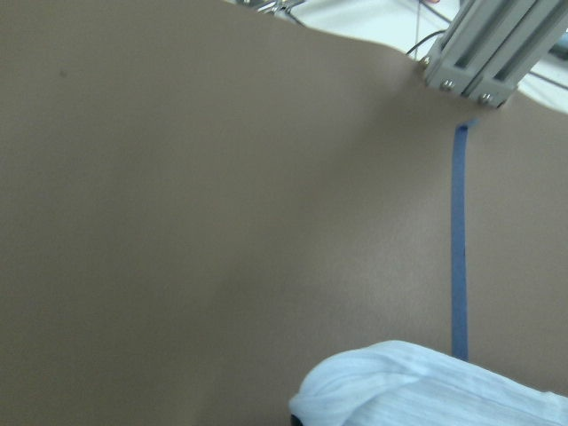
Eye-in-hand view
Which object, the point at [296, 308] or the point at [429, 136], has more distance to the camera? point at [429, 136]
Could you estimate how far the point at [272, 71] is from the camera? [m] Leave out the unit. 0.301
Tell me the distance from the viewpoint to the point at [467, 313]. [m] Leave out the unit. 0.240
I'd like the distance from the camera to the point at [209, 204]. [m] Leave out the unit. 0.241
